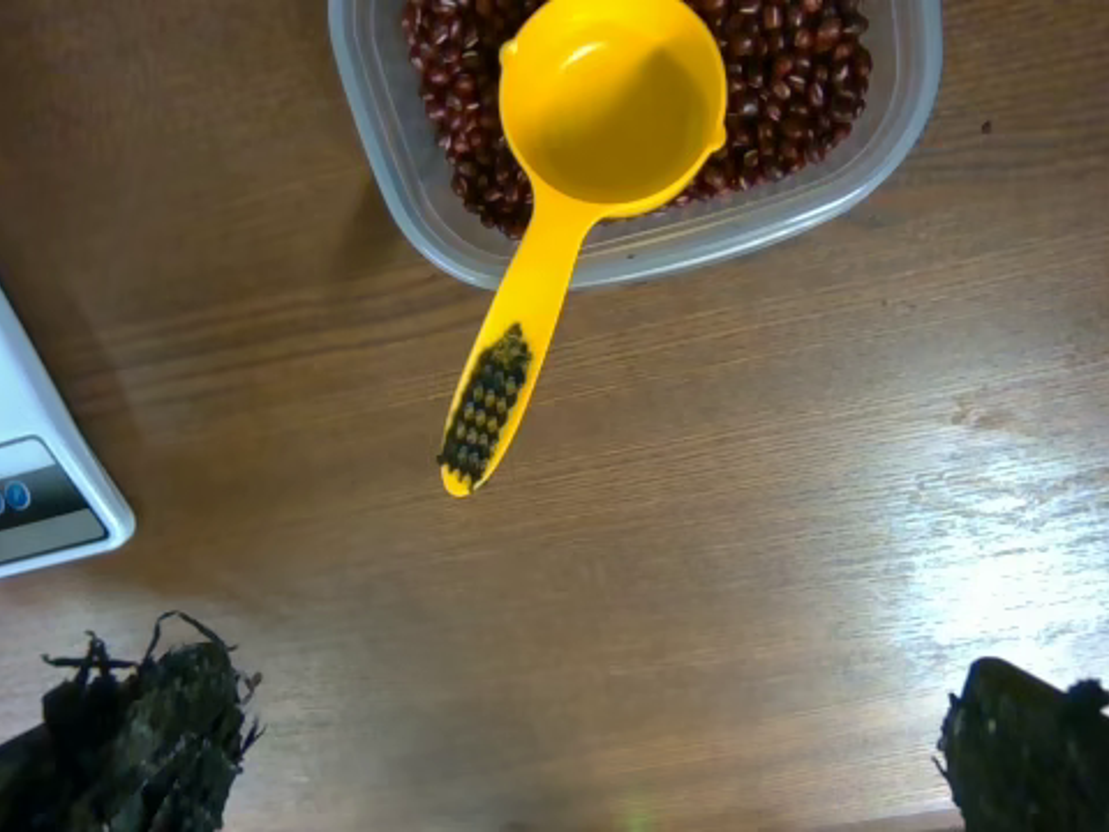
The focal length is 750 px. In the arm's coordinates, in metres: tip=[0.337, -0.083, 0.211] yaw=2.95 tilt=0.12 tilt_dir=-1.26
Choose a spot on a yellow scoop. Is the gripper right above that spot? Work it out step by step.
Yellow scoop: pixel (613, 95)
Where the gripper would land: (639, 328)
Offset right in the picture ≈ -0.007 m
Offset up in the picture ≈ 0.082 m
Picture right, in the arm's axes = (cos(yaw), sin(yaw)) = (cos(2.95), sin(2.95)) = (-0.982, 0.190)
Picture up, in the arm's axes = (-sin(yaw), cos(yaw)) = (-0.190, -0.982)
Move = offset right · picture right + offset up · picture up = -0.007 · (-0.982, 0.190) + 0.082 · (-0.190, -0.982) = (-0.009, -0.082) m
New position = tip + move = (0.337, -0.083) + (-0.009, -0.082) = (0.328, -0.165) m
Distance to move = √((-0.009)² + (-0.082)²) = 0.082 m
Lined up (within 0.02 m)? 0.082 ≥ 0.02, so no
